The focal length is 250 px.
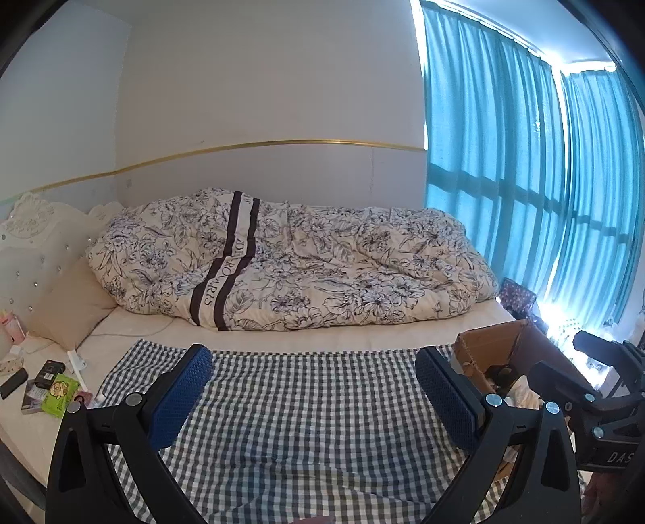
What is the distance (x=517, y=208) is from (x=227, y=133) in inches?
83.38

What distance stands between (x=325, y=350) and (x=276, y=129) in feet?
3.894

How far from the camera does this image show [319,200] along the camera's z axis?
134.9 centimetres

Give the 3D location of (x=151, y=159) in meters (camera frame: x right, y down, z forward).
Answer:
(-1.054, -0.767, 1.245)

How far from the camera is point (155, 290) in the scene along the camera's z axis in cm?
73.2

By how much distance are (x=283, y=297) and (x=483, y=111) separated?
1755 mm

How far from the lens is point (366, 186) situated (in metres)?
1.320

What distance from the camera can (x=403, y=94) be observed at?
1083mm

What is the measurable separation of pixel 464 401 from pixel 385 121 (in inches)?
58.34

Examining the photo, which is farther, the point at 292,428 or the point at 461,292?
the point at 461,292

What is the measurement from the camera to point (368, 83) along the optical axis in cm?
107.3

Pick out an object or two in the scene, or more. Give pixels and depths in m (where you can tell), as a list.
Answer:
- white tufted headboard (36, 250)
- rumpled floral duvet (290, 262): 0.947 m
- green packet (60, 393)
- black remote (14, 382)
- grey-and-white checked cloth (315, 423): 0.421 m
- black box (49, 370)

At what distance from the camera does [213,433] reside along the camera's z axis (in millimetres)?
384

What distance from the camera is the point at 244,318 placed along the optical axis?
696mm

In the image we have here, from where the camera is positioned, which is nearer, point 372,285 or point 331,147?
point 372,285

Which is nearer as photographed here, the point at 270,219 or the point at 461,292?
the point at 461,292

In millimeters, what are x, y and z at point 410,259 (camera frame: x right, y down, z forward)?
(344, -60, 827)

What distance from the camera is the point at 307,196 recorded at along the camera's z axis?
1.340 metres
